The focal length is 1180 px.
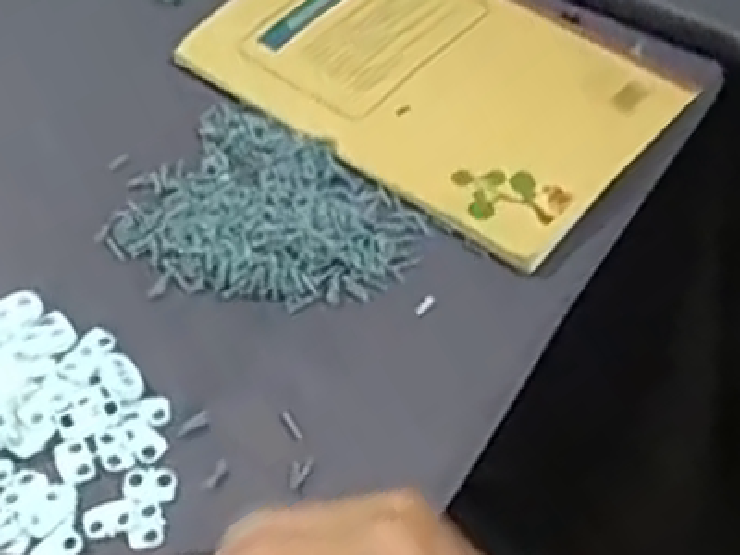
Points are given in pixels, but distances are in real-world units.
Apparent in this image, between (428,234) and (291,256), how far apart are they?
6.1 cm

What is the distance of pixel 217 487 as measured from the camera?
1.372 ft

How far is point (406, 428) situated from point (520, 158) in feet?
0.50

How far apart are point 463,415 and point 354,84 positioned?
7.56 inches

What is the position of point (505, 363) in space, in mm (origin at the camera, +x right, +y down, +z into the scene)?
(54, 34, 464)

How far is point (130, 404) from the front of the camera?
43.8 cm

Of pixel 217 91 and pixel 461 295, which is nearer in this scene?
pixel 461 295

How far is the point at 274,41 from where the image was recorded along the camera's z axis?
579mm

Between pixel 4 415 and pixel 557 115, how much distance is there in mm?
277

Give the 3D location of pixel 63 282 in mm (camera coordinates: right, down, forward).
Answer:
(-125, 2, 483)

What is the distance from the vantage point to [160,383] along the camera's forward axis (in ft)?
1.47

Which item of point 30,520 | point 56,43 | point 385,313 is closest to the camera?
point 30,520

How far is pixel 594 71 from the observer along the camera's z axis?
22.24 inches

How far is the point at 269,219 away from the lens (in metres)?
0.50

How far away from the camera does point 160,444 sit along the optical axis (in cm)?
42.9

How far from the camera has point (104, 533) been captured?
0.40 m

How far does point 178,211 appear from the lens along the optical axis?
19.90 inches

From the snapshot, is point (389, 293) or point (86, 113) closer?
point (389, 293)

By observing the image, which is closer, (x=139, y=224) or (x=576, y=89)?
(x=139, y=224)

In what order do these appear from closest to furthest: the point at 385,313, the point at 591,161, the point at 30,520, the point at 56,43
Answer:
the point at 30,520
the point at 385,313
the point at 591,161
the point at 56,43

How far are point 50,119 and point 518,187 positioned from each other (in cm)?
21.9

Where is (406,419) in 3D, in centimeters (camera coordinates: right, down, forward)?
(1.4, 5.3, 44.0)

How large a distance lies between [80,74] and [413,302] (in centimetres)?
21.2
